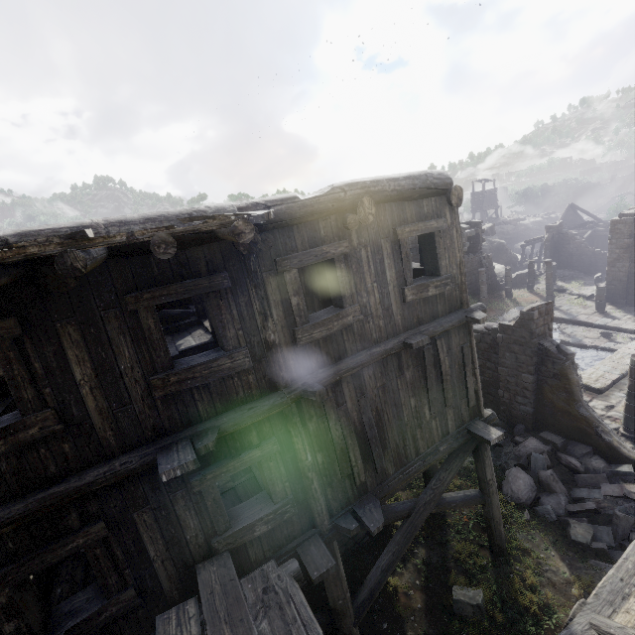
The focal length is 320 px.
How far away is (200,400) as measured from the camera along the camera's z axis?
4.61m

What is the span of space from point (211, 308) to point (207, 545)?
362cm

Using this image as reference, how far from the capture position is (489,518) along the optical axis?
8.43 metres

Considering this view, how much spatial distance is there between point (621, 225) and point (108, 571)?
1303 inches

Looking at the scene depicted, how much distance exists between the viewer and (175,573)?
15.2ft

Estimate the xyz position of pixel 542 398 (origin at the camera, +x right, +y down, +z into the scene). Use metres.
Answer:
(8.54, 3.07, 12.07)

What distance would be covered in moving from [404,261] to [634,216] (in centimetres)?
2773

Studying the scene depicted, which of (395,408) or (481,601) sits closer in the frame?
(395,408)

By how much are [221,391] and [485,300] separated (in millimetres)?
28799

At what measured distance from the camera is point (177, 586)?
4.66 m

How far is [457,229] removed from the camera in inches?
260

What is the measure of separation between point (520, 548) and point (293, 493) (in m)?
7.65

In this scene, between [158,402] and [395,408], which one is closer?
[158,402]

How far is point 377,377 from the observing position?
6027mm

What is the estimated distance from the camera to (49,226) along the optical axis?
12.0 ft

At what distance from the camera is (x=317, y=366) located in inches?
214

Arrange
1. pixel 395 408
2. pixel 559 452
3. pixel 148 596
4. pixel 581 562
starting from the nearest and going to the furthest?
pixel 148 596 → pixel 395 408 → pixel 581 562 → pixel 559 452

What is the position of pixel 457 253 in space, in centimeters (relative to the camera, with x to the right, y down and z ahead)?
(296, -135, 669)

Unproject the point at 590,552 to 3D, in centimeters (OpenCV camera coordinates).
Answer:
(732, 629, 851)

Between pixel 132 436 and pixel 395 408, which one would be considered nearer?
pixel 132 436

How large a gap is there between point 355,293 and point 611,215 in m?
65.1

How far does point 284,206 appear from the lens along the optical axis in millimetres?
4801

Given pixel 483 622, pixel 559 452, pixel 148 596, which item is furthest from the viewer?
pixel 559 452
